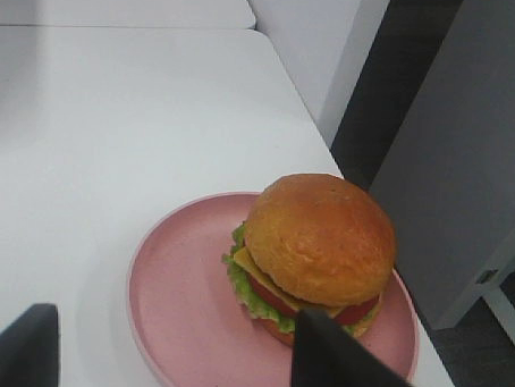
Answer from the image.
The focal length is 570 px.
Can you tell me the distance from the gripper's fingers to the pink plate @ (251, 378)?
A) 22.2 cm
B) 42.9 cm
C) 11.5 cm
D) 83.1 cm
A) 22.2 cm
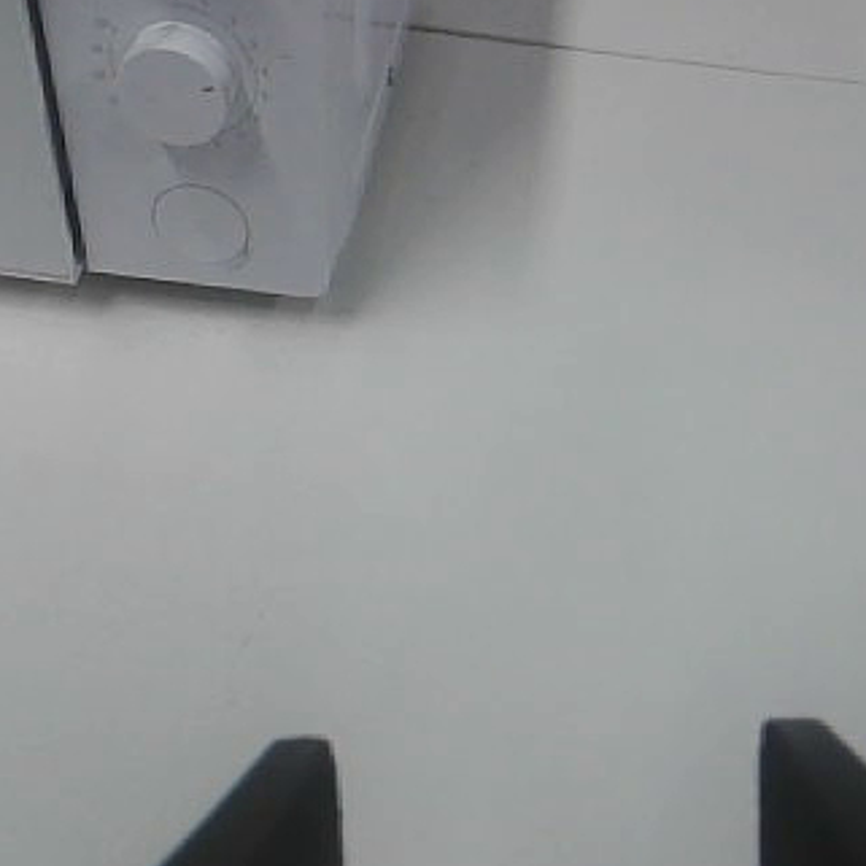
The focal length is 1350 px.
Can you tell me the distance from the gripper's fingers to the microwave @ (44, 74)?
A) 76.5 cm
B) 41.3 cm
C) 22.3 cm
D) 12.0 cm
B) 41.3 cm
